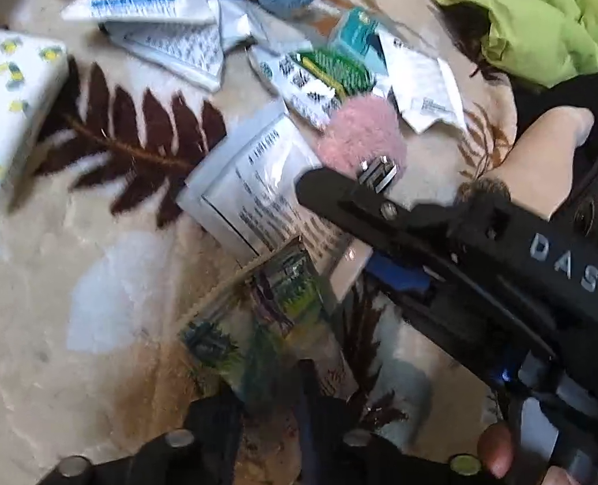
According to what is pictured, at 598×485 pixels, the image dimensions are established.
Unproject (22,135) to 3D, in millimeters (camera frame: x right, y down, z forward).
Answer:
(-94, -40, 92)

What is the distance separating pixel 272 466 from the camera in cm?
12.5

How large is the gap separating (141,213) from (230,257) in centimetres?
3.8

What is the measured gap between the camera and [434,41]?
0.291 meters

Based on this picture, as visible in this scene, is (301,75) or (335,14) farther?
(335,14)

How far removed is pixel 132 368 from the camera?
0.109m

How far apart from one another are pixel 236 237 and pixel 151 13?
0.102 metres

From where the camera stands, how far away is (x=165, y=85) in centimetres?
14.1

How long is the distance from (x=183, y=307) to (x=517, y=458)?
0.128 meters

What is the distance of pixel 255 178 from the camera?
138mm

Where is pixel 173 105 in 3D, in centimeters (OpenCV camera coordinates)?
(-5.3, -6.1, 14.0)

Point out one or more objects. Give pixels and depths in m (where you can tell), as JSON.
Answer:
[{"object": "green packet", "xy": [319, 73], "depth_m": 0.167}, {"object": "plush blanket", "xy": [14, 292], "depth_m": 0.093}, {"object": "green jacket", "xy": [578, 3]}, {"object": "colourful printed clear pouch", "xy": [267, 315]}]

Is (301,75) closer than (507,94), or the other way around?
(301,75)

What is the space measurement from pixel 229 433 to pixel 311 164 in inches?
4.22

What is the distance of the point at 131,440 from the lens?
0.332 feet

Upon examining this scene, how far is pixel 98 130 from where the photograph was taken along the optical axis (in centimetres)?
12.3

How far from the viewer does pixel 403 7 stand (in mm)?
283

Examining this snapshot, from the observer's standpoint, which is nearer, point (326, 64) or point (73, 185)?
point (73, 185)
